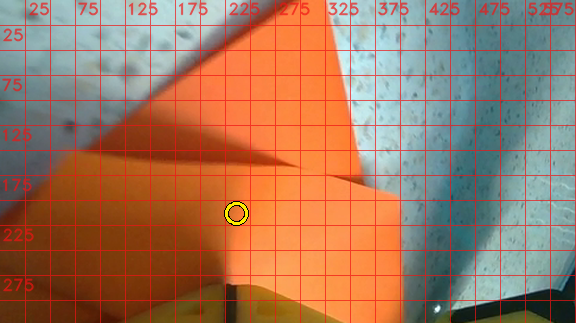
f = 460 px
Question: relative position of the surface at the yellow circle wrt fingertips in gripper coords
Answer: right by 1 millimeter, up by 20 millimeters and forward by 6 millimeters

